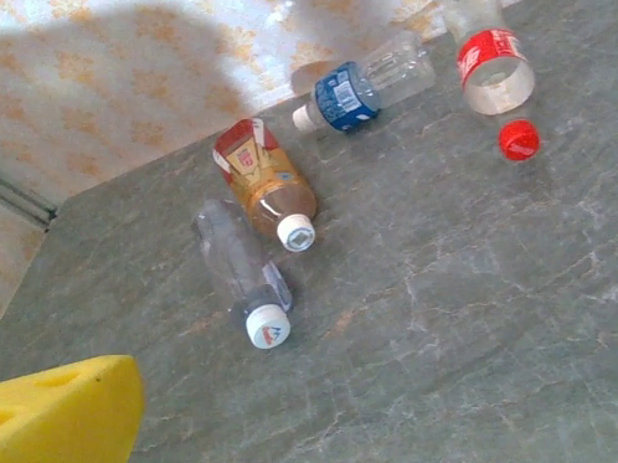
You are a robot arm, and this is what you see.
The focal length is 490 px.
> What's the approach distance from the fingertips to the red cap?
28.2 centimeters
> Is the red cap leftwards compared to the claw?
no
